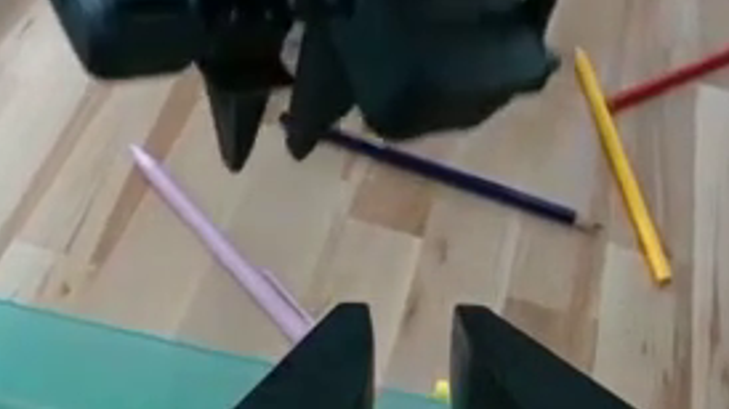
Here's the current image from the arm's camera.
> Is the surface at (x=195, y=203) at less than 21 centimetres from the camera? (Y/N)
N.
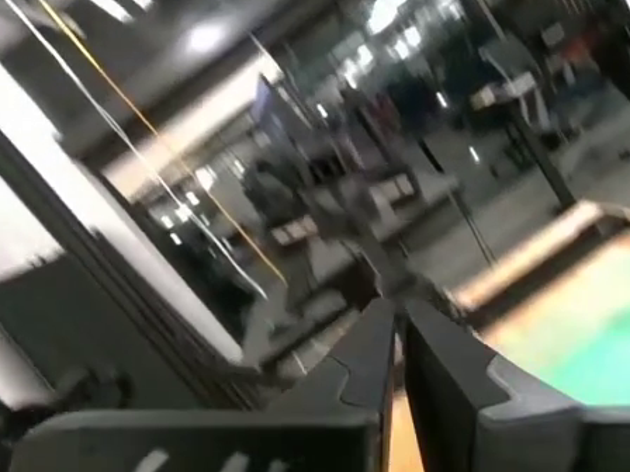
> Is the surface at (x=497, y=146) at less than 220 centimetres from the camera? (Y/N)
N.
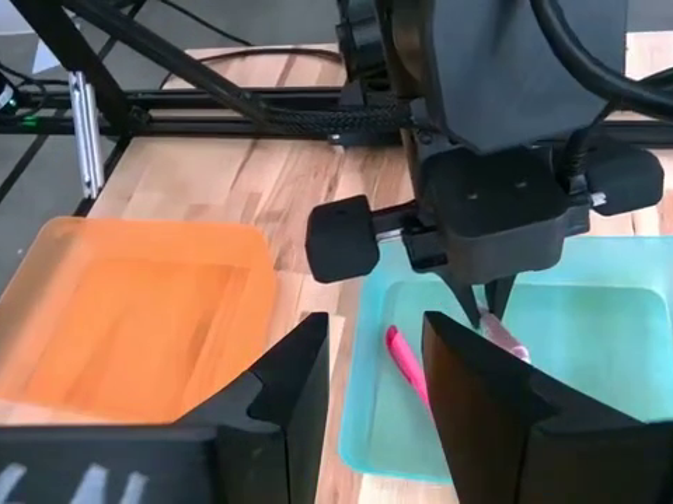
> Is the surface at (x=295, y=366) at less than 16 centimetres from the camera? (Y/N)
Y.
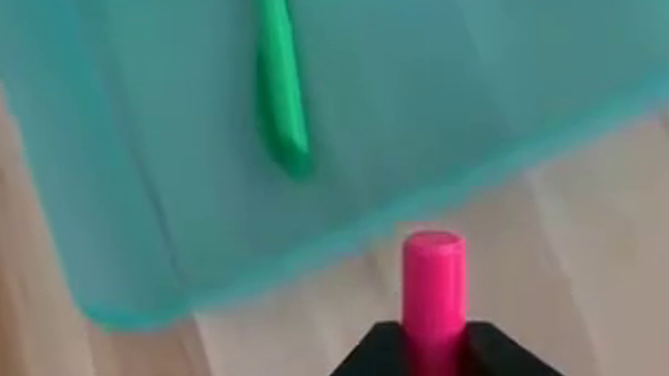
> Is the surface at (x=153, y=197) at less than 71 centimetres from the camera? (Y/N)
Y.
